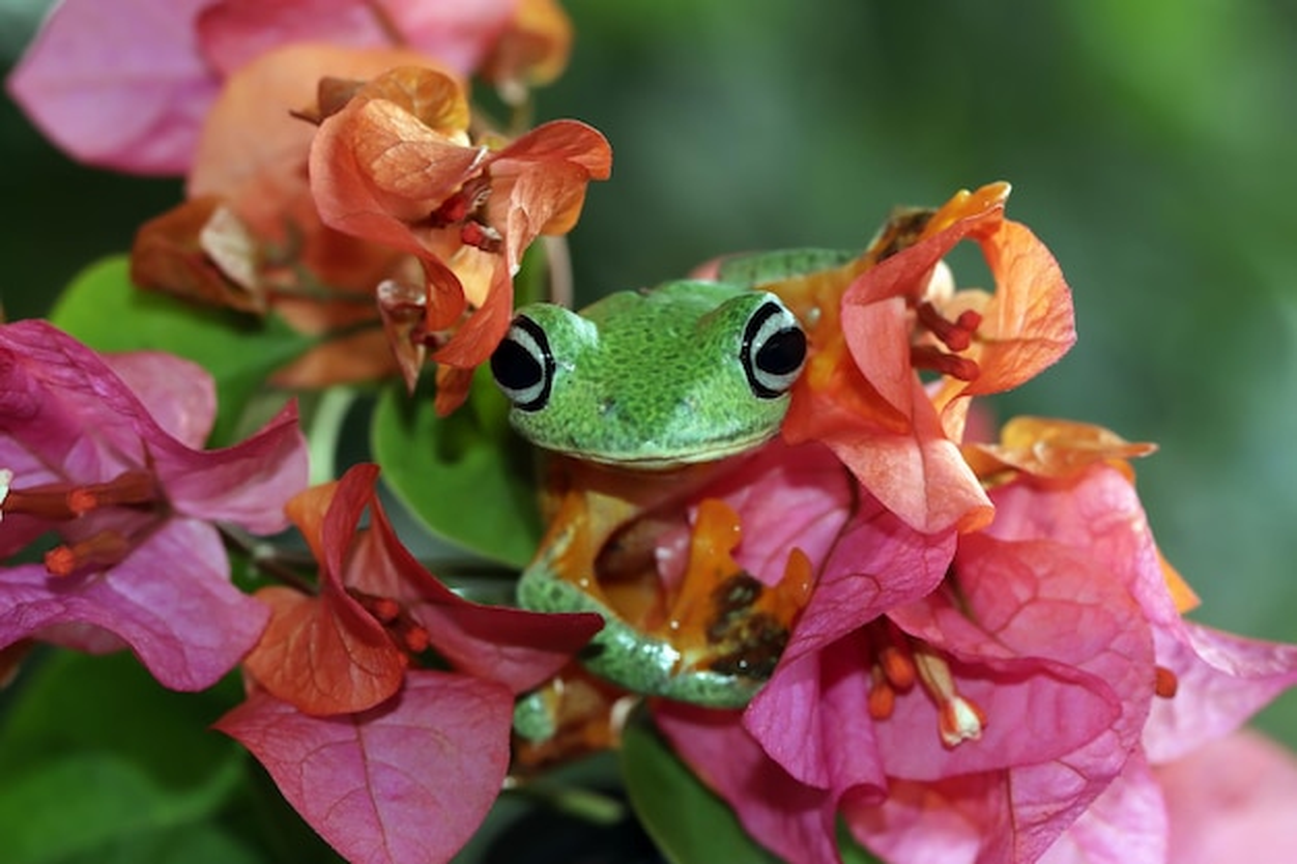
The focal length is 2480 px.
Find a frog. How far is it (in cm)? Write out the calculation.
Location: (649, 442)
Opposite edges: (612, 682), (678, 280)
Size in pixels = √((678 - 612)² + (682 - 280)²) = 407 px
Actual size ≈ 3.1 cm
Distance from the camera = focal length × actual size / size in pixels = 2480 × 3.1 / 407 = 18.9 cm
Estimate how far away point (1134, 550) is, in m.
0.198
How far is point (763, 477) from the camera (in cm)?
20.4
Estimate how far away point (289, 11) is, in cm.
23.8
